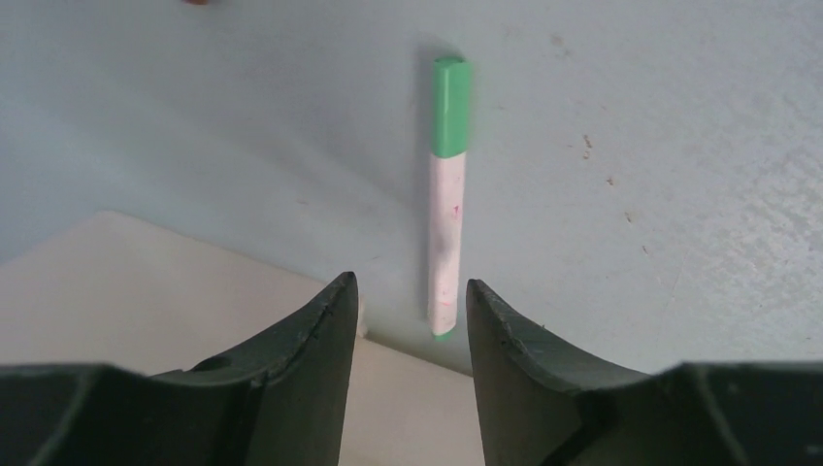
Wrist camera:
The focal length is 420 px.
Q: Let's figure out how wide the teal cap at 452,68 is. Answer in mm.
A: That'd be about 11 mm.
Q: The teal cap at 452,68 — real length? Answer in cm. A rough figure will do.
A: That's around 3 cm.
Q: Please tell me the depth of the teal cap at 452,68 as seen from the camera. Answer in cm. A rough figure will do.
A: 13 cm from the camera.
